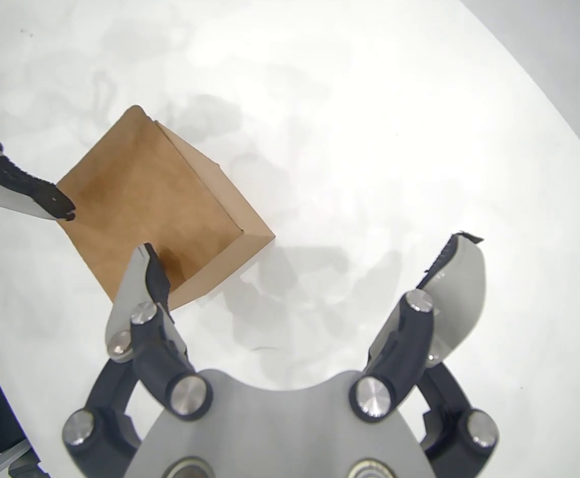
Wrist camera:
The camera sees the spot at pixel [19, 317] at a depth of 24 cm.
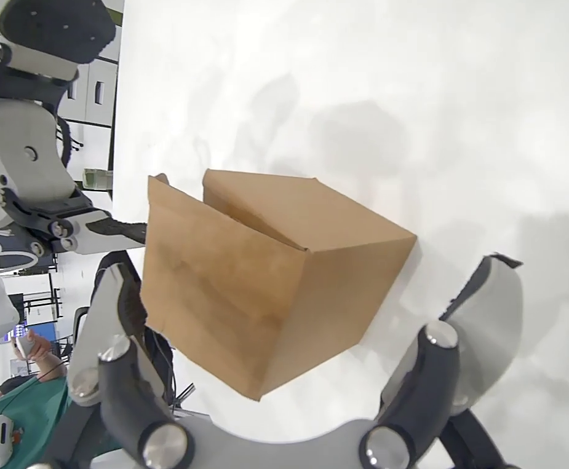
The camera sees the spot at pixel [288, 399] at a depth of 25 cm.
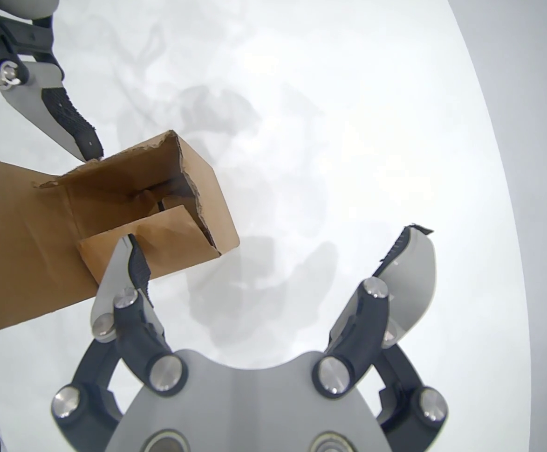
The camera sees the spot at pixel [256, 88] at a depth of 22 cm.
